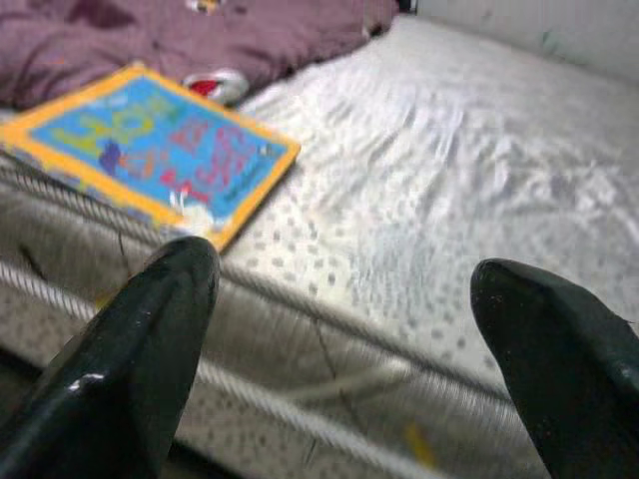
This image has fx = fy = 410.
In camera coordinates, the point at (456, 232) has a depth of 36.7 cm.
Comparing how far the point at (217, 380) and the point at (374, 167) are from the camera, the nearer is the point at (217, 380).
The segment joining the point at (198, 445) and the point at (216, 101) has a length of 33.5 cm.
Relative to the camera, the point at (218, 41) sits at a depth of 55.3 cm.
